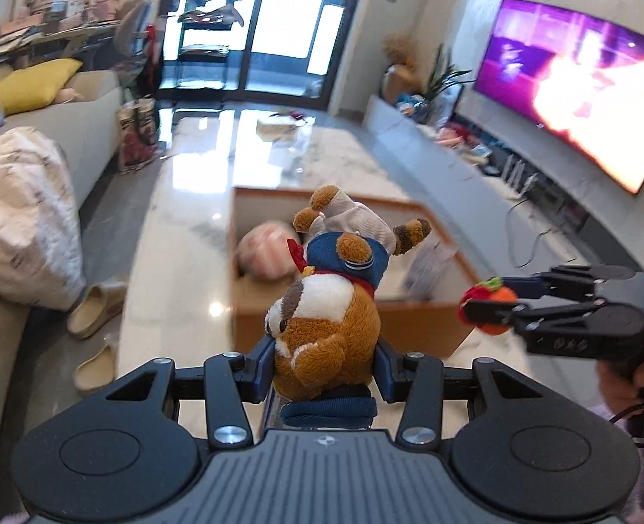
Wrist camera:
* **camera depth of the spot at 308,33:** 8 feet
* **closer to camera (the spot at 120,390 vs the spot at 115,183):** The spot at 120,390
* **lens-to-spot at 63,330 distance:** 2 feet
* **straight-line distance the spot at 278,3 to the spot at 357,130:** 5 feet
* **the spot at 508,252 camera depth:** 4 feet
